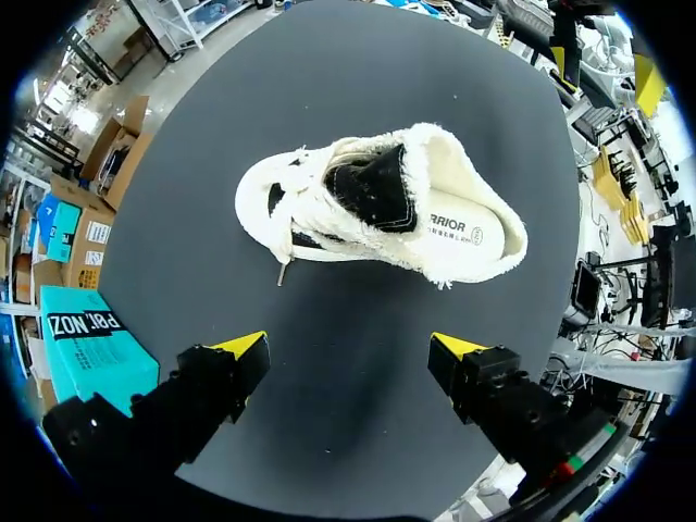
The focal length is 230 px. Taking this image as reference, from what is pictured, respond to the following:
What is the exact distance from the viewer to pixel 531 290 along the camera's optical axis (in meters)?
0.201

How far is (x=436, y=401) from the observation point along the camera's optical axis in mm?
190

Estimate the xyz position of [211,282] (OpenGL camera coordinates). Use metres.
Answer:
(-0.147, -0.028, -0.212)

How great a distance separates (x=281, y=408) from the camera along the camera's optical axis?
0.631ft

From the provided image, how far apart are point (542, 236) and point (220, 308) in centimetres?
37.9

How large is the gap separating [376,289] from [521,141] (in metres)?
0.289

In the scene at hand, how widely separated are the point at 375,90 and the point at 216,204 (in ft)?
0.783

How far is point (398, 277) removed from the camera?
0.207 meters

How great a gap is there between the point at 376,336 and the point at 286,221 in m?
0.130

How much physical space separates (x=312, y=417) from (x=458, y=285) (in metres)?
0.198

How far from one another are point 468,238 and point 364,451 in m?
0.246

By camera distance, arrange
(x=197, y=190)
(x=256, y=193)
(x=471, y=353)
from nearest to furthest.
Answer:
(x=471, y=353)
(x=256, y=193)
(x=197, y=190)

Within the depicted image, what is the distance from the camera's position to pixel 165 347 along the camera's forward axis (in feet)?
0.663

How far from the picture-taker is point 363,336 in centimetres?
20.1

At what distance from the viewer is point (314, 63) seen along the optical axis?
0.823 ft

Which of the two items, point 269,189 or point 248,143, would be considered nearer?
point 269,189

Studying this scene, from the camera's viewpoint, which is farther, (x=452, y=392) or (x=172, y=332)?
(x=172, y=332)

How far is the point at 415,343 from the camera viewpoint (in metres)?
0.199

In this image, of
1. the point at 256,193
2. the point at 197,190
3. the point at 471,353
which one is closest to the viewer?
the point at 471,353

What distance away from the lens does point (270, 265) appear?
21.2 cm

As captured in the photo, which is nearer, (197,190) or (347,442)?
(347,442)

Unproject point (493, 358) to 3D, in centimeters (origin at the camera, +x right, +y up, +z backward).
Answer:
(5.0, -3.6, -6.3)

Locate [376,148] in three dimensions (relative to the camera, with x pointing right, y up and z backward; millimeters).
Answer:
(16, 65, -129)
